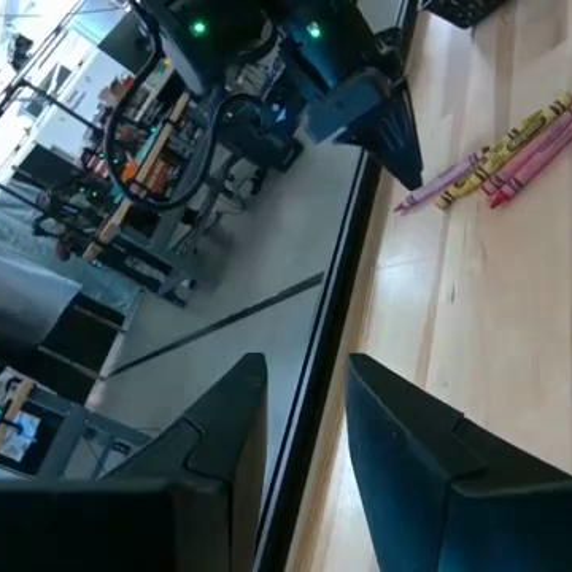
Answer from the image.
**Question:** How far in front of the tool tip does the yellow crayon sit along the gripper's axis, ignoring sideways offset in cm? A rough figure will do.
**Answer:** Around 27 centimeters to go.

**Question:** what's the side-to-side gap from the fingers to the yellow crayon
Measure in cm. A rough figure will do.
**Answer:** Probably 16 centimeters to the right.

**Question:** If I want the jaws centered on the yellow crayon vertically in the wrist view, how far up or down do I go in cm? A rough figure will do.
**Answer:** Around 4 centimeters up, I think.

